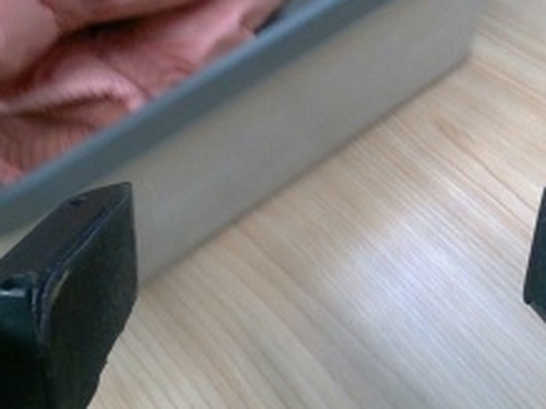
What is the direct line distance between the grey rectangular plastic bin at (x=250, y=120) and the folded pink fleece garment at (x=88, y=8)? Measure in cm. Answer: 6.6 centimeters
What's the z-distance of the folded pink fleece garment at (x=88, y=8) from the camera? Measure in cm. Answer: 17.7 centimeters
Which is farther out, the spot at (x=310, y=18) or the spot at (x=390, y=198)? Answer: the spot at (x=390, y=198)
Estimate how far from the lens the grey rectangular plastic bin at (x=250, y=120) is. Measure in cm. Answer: 19.6 centimeters
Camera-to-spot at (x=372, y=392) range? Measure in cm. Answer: 19.1 centimeters
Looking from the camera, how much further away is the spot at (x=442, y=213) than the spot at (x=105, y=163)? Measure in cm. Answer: 6.4 centimeters
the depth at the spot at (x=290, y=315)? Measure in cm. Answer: 21.2 centimeters
